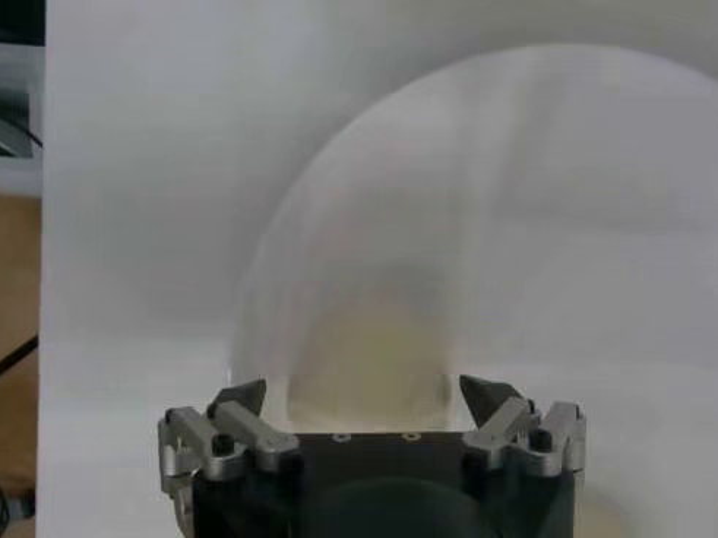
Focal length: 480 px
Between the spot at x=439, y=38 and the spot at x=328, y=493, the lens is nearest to the spot at x=328, y=493.
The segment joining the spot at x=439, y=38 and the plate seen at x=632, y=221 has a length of 5.2 inches.
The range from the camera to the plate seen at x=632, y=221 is 9.7 inches.
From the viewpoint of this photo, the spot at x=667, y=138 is 9.1 inches away.
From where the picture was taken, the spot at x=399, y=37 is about 9.5 inches away.
